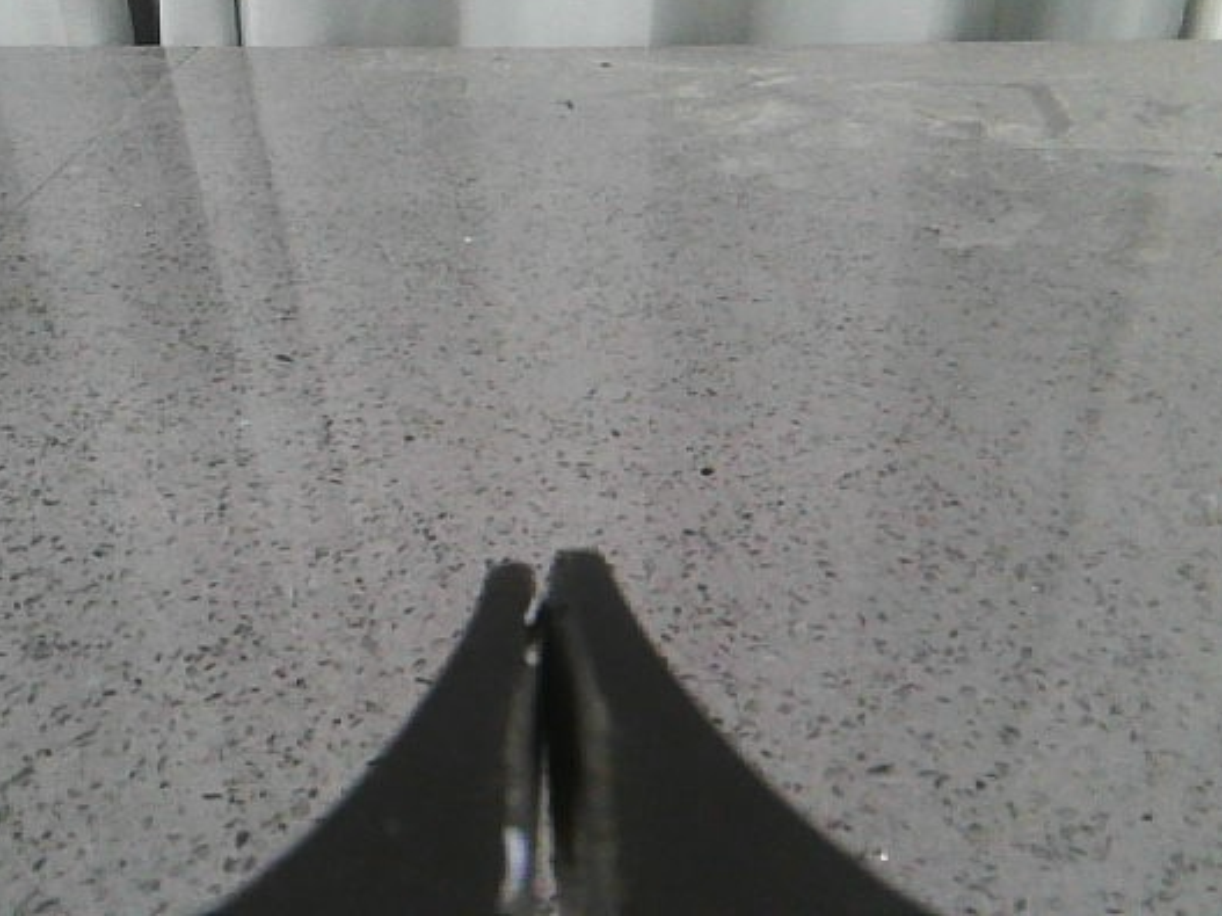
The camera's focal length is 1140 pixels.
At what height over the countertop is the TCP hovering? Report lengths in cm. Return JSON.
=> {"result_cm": 7.6}
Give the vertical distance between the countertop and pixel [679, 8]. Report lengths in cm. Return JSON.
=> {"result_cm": 2.0}
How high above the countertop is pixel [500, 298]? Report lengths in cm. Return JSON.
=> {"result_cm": 0.0}
